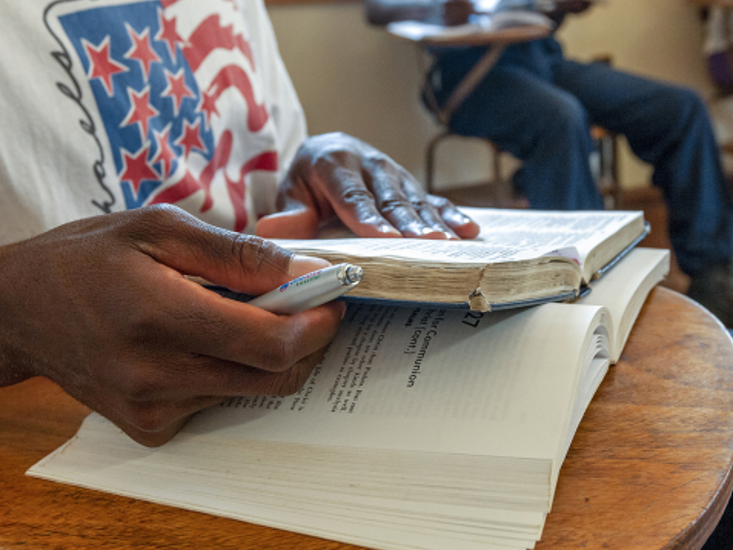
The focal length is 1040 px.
camera to the open book seen at [394, 429] distance pls
Answer in a sentence.
It's 20.7 inches away.
Calculate the distance from the open book seen at [394, 429] to the ballpoint pen seen at [309, 289]. Tell me briefly.
approx 3.3 inches
Estimate, in the real 3D scene, the distance from the point at [718, 266] to the point at [80, 45]. Tell me briefly.
Looks like 61.9 inches.
